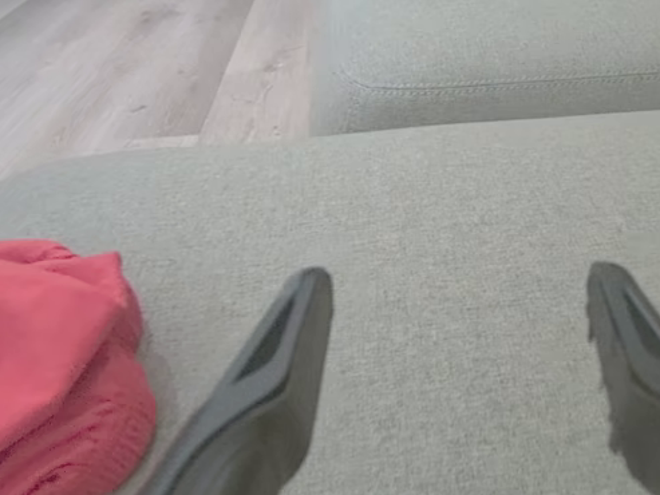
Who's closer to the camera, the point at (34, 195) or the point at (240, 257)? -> point at (240, 257)
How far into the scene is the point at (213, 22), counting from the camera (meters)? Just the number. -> 1.937
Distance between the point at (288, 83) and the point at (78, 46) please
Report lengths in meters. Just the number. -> 0.656
